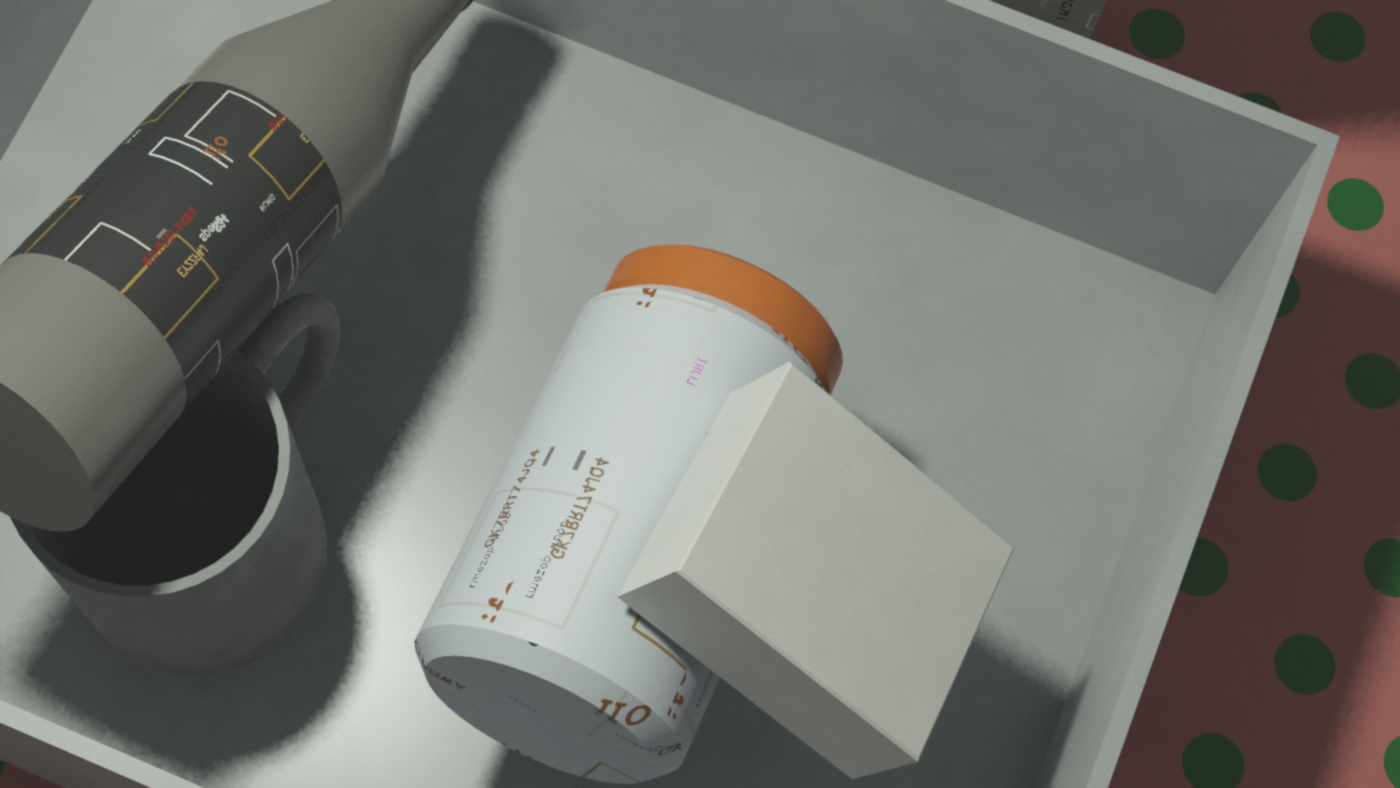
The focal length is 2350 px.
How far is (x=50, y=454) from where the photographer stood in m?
0.581

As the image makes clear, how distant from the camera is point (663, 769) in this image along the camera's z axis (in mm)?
641

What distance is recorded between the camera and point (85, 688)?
72.6cm

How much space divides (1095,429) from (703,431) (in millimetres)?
179

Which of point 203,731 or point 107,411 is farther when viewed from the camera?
point 203,731

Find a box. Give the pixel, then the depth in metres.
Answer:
[819, 574], 0.609 metres

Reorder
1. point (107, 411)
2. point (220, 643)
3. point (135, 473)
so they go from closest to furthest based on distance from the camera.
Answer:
point (107, 411) < point (220, 643) < point (135, 473)

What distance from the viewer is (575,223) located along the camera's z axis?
2.573ft

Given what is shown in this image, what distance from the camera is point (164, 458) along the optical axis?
2.451 ft

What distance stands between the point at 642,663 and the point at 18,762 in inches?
8.29

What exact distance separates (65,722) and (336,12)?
0.767 feet

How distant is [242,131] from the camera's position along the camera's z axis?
0.630 m

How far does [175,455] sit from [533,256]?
0.133 m

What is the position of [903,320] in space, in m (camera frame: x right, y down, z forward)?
(0.067, -0.024, 0.778)

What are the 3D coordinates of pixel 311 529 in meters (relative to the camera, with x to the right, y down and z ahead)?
(-0.116, 0.040, 0.703)

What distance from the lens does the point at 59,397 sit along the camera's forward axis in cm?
57.4

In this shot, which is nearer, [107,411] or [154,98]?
[107,411]

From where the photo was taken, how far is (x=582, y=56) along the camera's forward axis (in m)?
0.805
